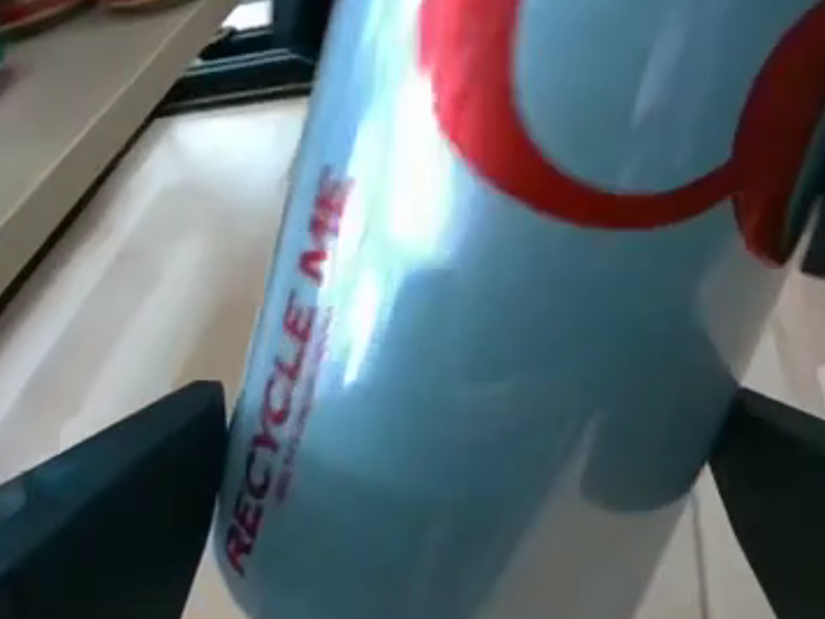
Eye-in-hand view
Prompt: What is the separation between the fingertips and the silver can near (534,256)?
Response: About 4.4 centimeters.

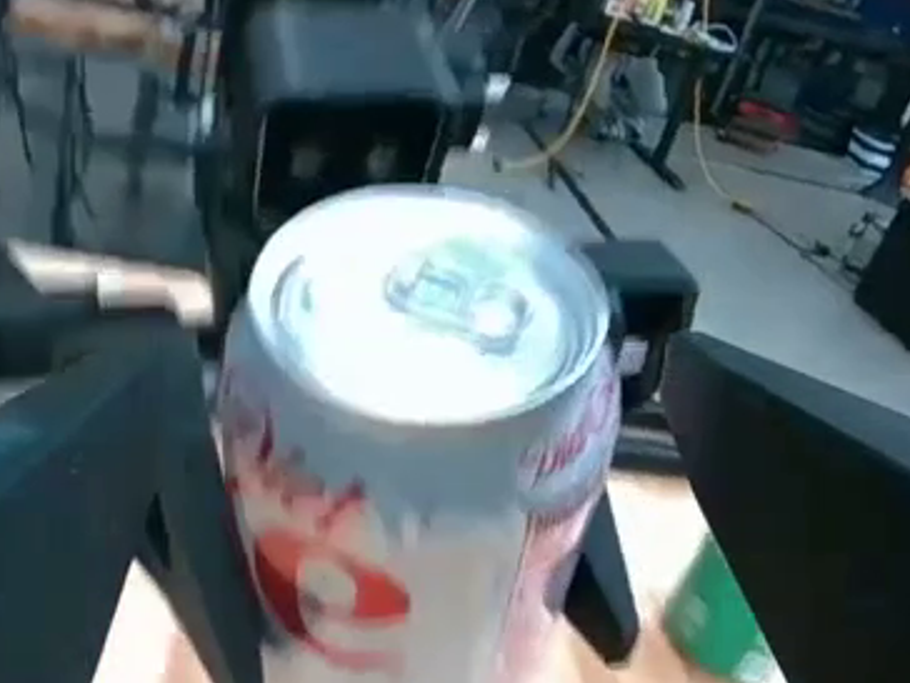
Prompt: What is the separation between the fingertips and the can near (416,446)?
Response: About 1.0 centimeters.

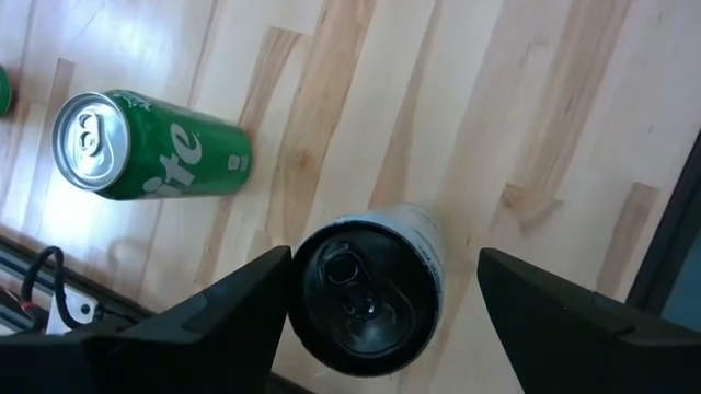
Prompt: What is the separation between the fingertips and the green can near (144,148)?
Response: About 15.8 centimeters.

